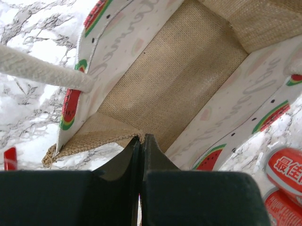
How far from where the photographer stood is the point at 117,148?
0.887 ft

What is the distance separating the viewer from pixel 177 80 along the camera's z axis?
0.818 feet

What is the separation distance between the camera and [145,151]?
10.4 cm

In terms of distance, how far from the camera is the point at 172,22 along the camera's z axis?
23.2 centimetres

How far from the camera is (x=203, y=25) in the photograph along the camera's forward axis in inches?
9.25

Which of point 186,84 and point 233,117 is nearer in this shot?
point 233,117

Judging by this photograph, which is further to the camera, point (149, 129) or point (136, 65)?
point (149, 129)

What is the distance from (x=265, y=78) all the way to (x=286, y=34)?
45mm

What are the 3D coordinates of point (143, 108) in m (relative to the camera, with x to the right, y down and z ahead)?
(-0.013, -0.010, 0.252)

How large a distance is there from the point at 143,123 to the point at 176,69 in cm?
8.5

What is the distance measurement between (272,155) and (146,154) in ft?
0.863

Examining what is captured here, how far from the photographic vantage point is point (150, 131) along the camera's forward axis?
0.853 ft

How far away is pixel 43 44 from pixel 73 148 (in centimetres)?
17.9

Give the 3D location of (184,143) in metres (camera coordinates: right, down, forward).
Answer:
(0.040, 0.036, 0.234)

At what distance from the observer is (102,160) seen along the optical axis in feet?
0.893

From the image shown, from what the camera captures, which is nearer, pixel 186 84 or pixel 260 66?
pixel 260 66

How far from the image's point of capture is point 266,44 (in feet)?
0.667
